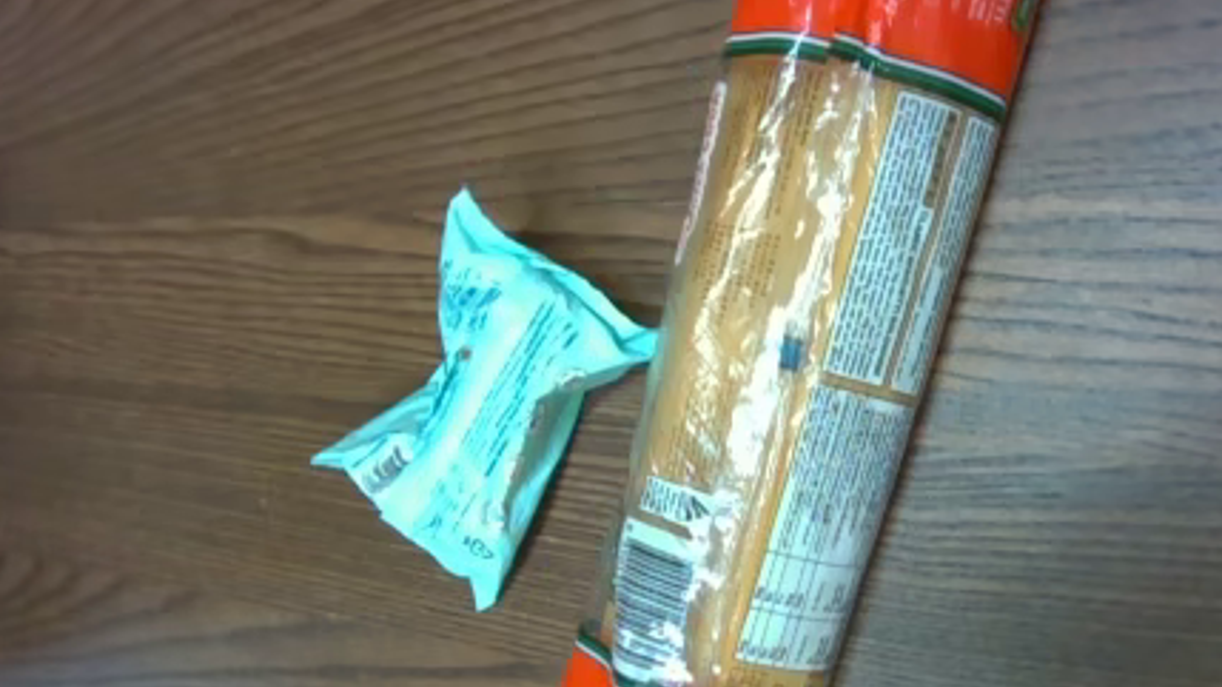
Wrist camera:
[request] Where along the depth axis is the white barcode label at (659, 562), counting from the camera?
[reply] I'd estimate 0.262 meters.
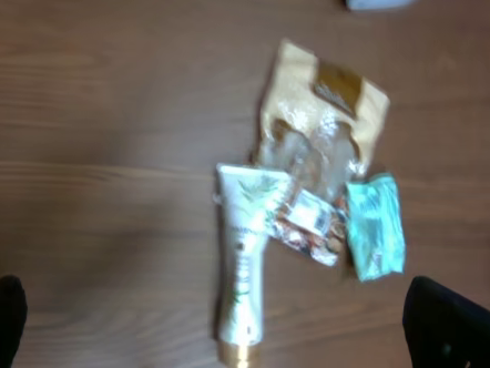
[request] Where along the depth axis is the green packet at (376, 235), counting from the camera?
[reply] I'd estimate 0.426 meters.
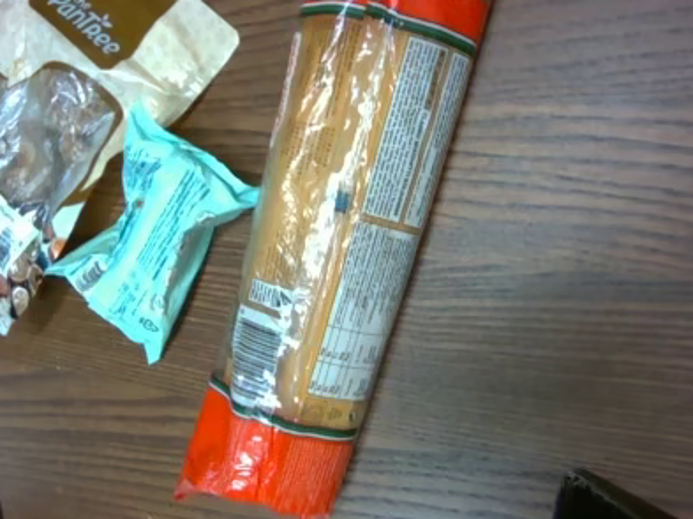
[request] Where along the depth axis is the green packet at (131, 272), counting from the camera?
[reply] I'd estimate 0.313 meters.
